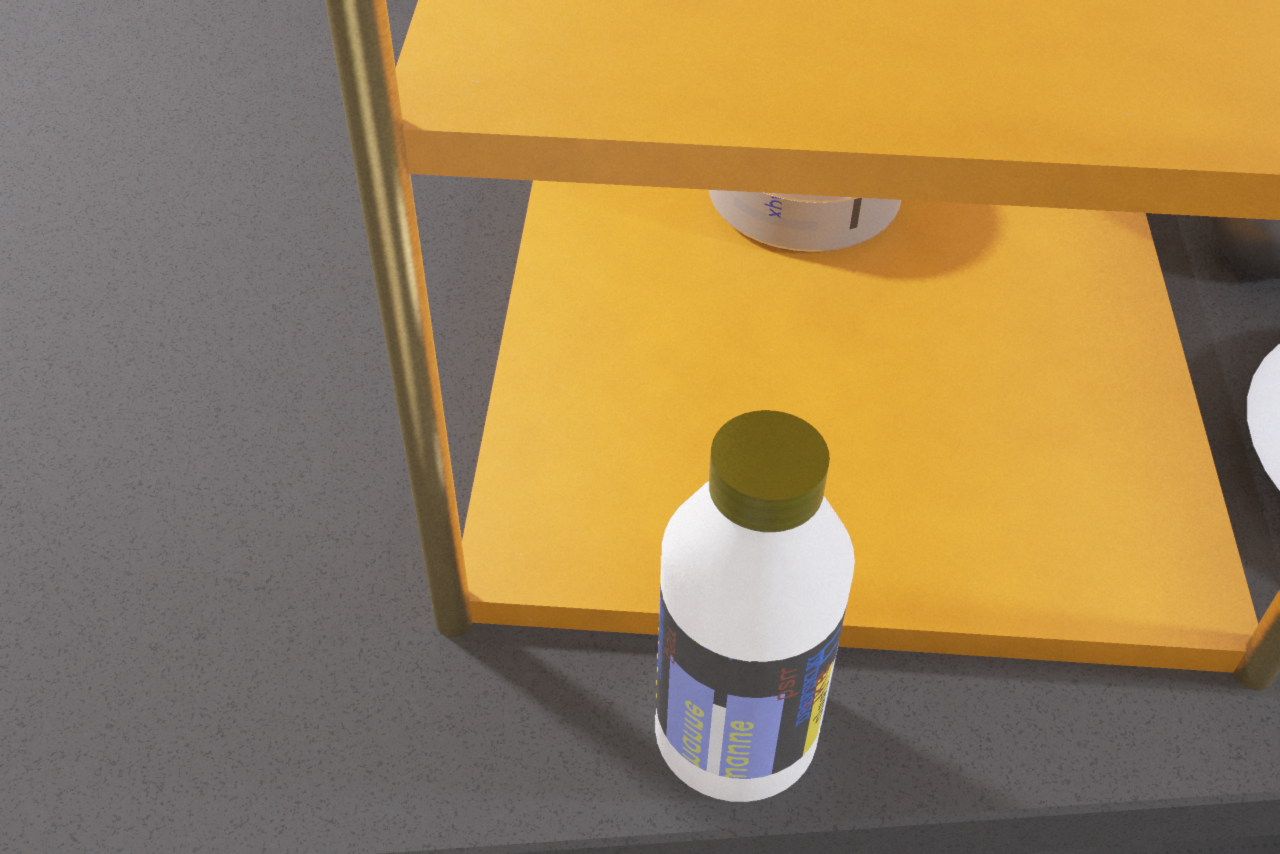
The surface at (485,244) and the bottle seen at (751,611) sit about 30 cm from each other.
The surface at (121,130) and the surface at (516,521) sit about 32 cm from each other.
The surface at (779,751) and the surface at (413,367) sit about 16 cm from each other.
